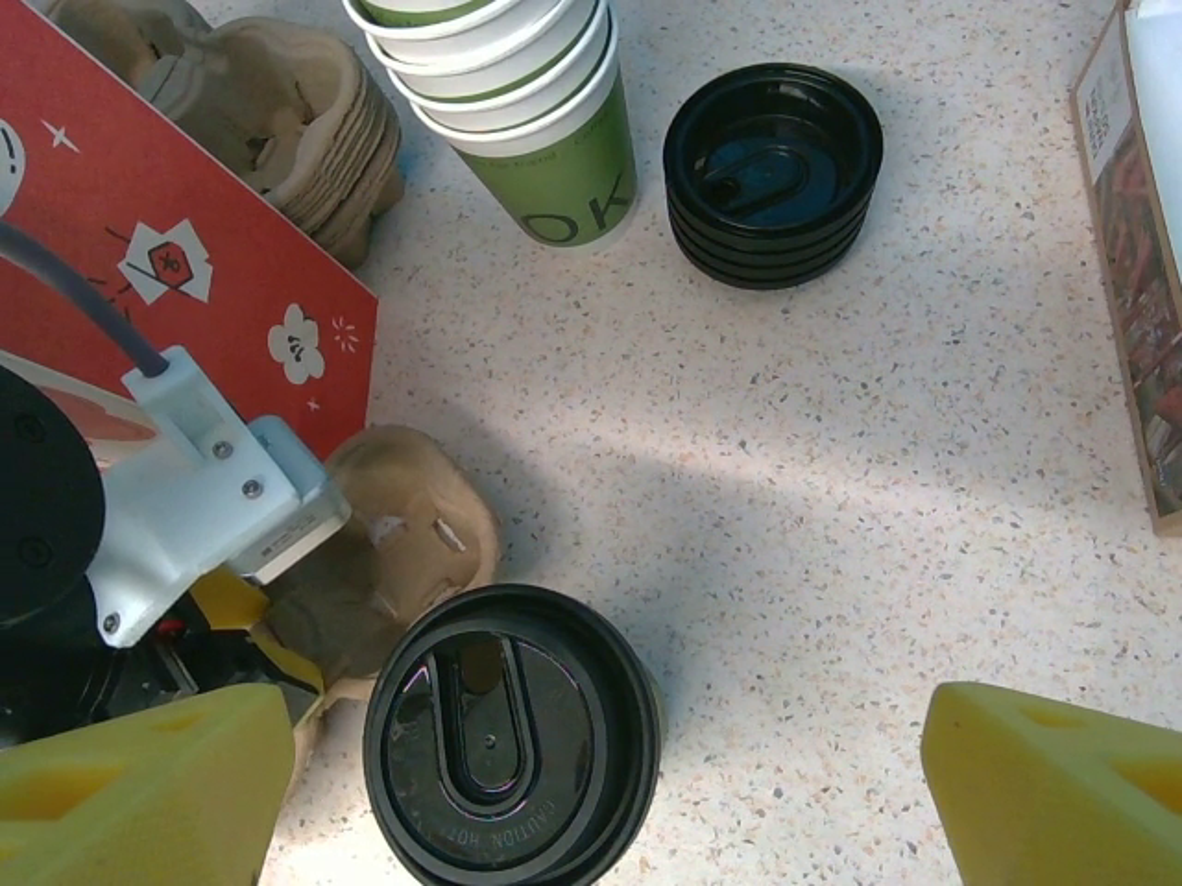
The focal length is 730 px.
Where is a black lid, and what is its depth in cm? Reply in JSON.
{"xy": [514, 730], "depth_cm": 19.7}
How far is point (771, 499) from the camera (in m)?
0.316
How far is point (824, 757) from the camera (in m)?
0.282
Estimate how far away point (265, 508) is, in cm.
21.8
